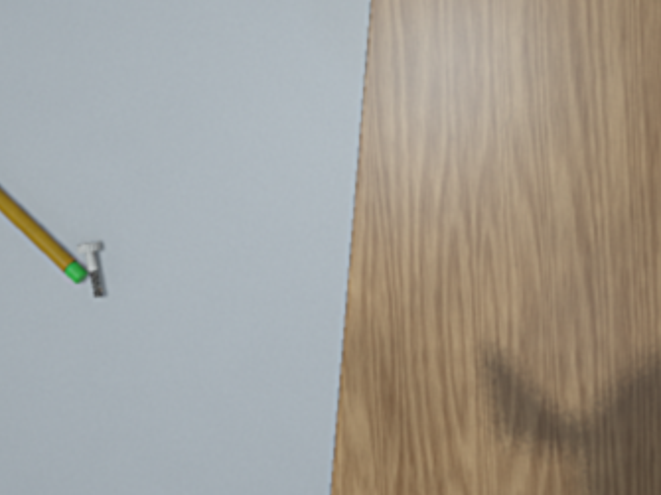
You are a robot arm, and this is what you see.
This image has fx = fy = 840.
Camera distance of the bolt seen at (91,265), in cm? 43.1
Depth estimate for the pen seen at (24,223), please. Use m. 0.437
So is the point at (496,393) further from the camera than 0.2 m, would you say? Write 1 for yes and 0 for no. 1
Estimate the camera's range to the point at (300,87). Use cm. 39.4
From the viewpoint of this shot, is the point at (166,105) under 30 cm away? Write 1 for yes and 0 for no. 0
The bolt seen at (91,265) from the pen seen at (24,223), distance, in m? 0.044
